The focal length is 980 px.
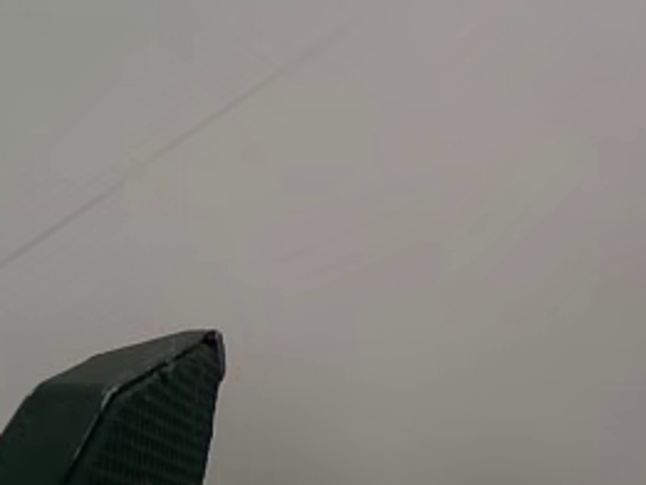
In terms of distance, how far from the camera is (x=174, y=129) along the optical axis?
0.389 metres

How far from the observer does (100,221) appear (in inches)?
13.90

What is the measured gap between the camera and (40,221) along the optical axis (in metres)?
0.356

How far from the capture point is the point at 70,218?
1.163 ft

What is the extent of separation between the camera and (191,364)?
0.317ft

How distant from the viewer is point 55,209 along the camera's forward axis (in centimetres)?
36.0

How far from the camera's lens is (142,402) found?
8.2 cm
